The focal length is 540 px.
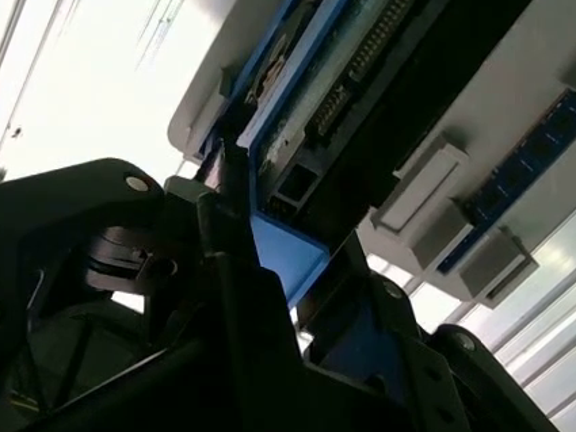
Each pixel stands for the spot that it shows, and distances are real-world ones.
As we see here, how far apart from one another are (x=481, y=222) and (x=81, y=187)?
0.23 m

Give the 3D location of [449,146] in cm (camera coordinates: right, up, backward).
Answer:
(7.8, 3.3, -27.0)

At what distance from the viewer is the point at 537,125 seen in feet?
0.91

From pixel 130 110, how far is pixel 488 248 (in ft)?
0.68

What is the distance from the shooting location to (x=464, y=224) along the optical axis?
0.28 m

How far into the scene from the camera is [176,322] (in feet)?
0.31

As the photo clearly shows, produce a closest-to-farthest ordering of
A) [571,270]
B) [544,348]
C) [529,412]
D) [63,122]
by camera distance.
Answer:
[529,412] < [63,122] < [571,270] < [544,348]

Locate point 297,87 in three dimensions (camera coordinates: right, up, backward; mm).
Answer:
(2, 32, -138)

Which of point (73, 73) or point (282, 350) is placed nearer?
point (282, 350)

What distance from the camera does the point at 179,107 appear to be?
0.26 meters

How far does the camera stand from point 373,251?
30.8 cm

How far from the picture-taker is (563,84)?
10.58 inches

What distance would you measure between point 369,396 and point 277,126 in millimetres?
73

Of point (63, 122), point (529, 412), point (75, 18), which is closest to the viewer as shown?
point (529, 412)

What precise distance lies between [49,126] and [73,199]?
203 mm

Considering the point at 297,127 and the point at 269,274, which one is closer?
the point at 269,274

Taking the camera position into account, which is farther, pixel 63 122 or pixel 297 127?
pixel 63 122

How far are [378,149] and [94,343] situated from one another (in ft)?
4.47

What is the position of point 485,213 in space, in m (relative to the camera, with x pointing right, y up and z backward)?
(0.099, 0.001, -0.281)

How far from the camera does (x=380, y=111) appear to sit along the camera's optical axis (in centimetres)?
10.9

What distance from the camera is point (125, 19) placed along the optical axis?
24.7 centimetres

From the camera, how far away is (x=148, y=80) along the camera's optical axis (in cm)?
26.1

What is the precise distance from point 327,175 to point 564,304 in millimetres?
291
